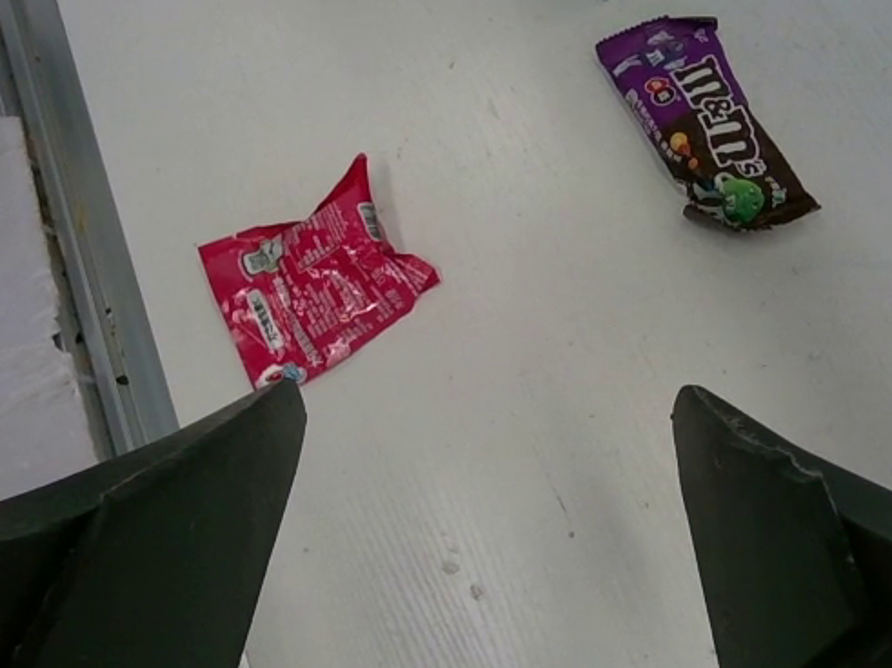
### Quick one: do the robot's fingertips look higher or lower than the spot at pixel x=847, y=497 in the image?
higher

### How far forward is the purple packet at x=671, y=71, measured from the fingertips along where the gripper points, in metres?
0.232

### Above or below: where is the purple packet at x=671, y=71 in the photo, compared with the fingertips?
above

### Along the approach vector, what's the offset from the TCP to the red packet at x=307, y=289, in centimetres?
14.8

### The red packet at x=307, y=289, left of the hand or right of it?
left

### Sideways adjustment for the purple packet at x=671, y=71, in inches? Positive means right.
+3.1

